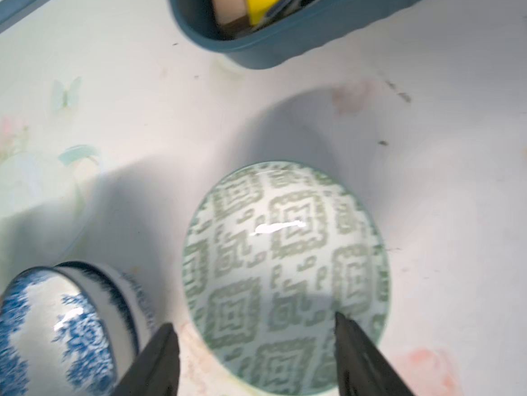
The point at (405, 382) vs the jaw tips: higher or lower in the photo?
lower
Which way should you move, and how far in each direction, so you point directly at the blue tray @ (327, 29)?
5.1 cm to the right, then 6.9 cm up
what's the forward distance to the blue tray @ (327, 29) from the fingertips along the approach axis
16.0 cm
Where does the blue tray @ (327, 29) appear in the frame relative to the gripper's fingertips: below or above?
above
